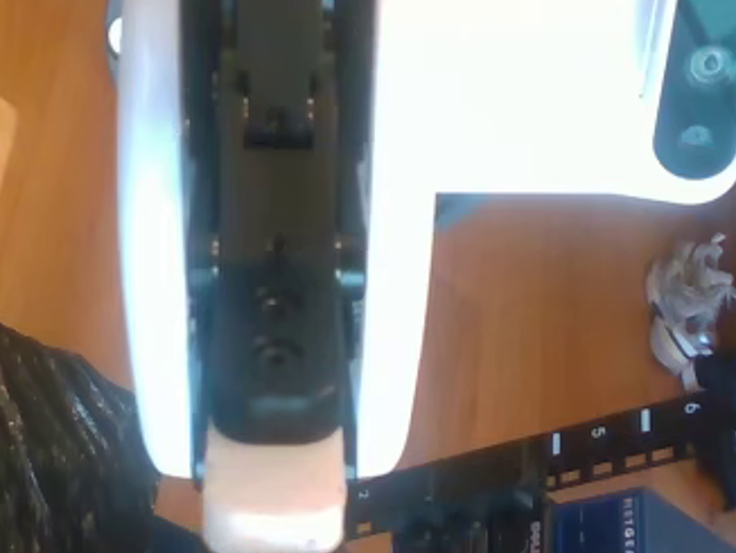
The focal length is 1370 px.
(1) The spot at pixel x=730, y=208 is less than 7 m from camera, true?
Solution: yes
(2) the camera and the spot at pixel x=21, y=44 less than 4.8 m apart?
Solution: yes
(3) Measure the straight-line distance from the spot at pixel x=730, y=208 to the spot at pixel x=21, y=44. [metres]
Solution: It comes to 1.68 m.
(4) The spot at pixel x=37, y=3 is how far from the camera (metres)?
Solution: 2.04 m or so.
(5) Given the spot at pixel x=59, y=402 and the spot at pixel x=567, y=344, return the one closer to the camera.
Solution: The spot at pixel x=59, y=402 is nearer the lens.
